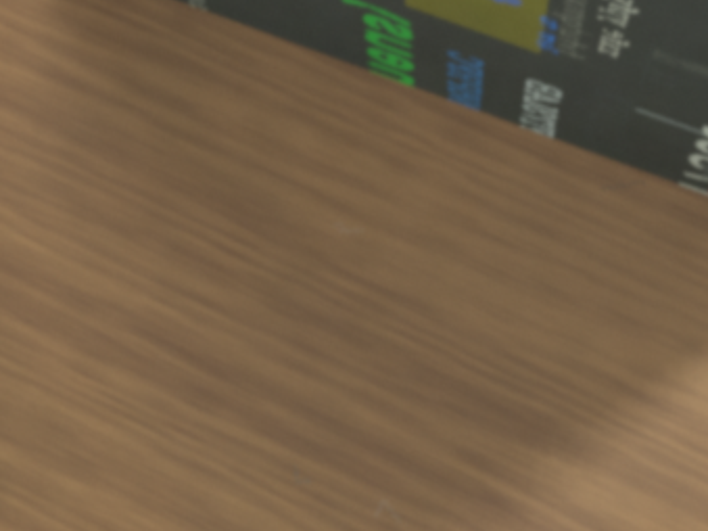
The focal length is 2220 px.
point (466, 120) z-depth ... 41cm
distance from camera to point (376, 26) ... 38cm
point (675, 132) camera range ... 38cm
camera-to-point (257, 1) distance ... 40cm
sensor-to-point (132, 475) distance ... 40cm
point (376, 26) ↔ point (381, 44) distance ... 1cm
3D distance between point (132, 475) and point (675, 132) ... 11cm
